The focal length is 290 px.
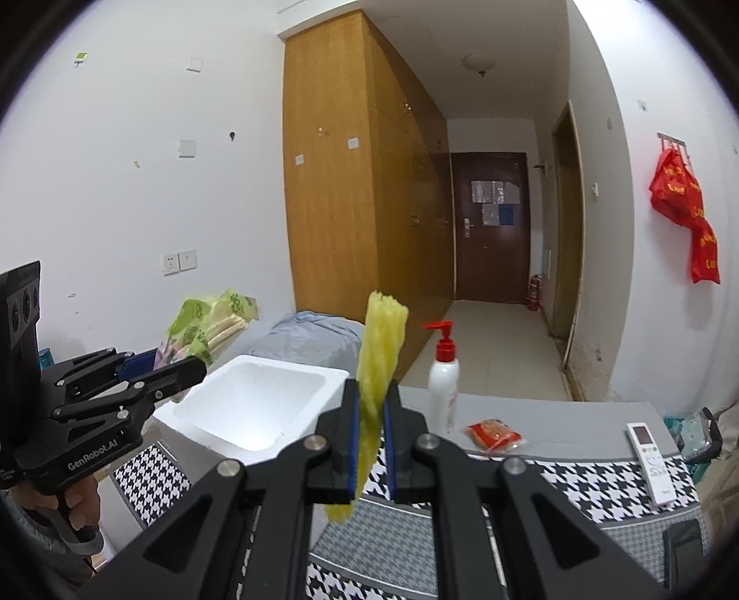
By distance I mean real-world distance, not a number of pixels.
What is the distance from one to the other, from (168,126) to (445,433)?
146.6 cm

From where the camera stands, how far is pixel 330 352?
130.1cm

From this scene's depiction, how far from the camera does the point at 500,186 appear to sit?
3.116 metres

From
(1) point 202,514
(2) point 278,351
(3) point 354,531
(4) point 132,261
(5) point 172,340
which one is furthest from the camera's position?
(2) point 278,351

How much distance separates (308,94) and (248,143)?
489 mm

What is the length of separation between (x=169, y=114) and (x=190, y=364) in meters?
1.348

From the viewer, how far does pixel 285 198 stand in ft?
5.146

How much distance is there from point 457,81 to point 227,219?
253.2cm

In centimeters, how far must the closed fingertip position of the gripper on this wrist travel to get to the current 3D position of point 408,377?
195.5

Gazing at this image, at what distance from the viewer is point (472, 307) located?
3.465 m

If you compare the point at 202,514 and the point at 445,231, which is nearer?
the point at 202,514

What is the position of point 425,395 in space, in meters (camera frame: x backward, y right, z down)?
(-0.534, 0.109, 0.160)

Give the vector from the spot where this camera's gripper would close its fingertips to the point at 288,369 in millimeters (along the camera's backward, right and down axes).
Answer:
(-213, -104, 34)

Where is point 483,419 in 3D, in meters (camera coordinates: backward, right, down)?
(-0.443, 0.199, 0.184)

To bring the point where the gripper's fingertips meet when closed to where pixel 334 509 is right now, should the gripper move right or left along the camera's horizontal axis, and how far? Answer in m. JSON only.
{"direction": "left", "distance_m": 0.018}

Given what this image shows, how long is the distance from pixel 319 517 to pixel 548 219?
339.3cm

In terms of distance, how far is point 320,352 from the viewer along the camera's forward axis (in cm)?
130.5

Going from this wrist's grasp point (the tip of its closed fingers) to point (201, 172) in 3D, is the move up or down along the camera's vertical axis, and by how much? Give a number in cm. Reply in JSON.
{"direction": "up", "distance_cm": 69.5}

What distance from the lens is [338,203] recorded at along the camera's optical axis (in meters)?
1.439

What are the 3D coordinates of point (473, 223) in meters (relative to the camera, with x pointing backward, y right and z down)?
(-3.427, 1.361, -1.201)

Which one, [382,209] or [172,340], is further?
[382,209]

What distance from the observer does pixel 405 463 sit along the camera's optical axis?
0.071 meters

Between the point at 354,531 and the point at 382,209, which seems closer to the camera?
the point at 354,531

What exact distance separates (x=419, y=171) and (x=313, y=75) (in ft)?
3.719

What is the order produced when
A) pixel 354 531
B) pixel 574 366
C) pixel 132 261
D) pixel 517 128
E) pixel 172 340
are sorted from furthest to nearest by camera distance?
pixel 517 128
pixel 574 366
pixel 132 261
pixel 354 531
pixel 172 340

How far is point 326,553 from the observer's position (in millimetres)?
231

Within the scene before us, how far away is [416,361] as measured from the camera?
7.327 ft
